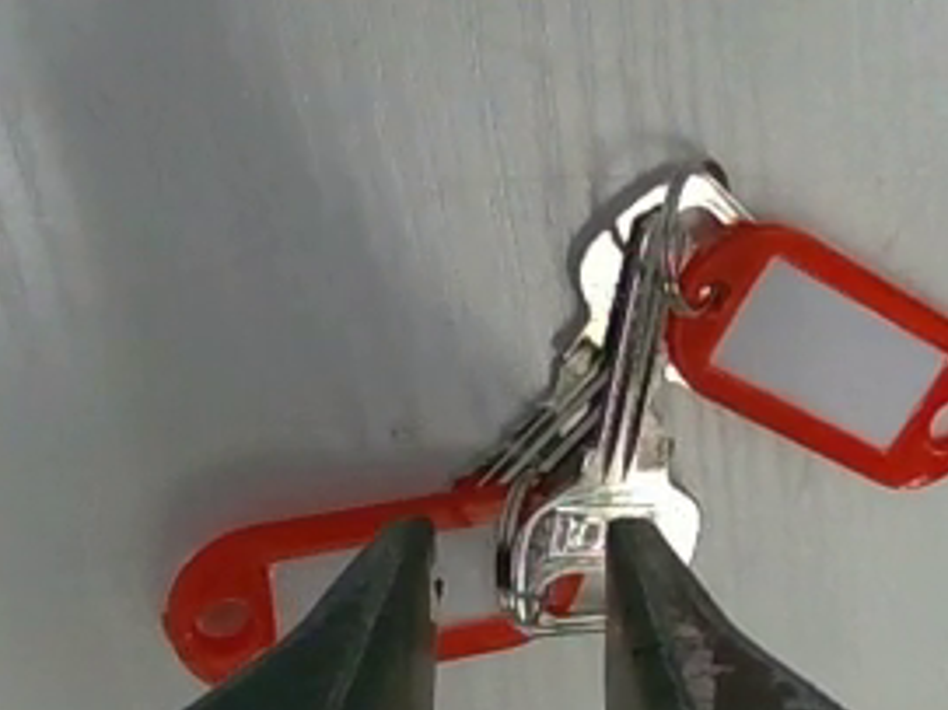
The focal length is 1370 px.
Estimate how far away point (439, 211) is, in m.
0.145
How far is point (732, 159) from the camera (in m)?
0.151
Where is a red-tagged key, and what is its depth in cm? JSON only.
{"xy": [799, 334], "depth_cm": 15.9}
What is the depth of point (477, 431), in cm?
15.5
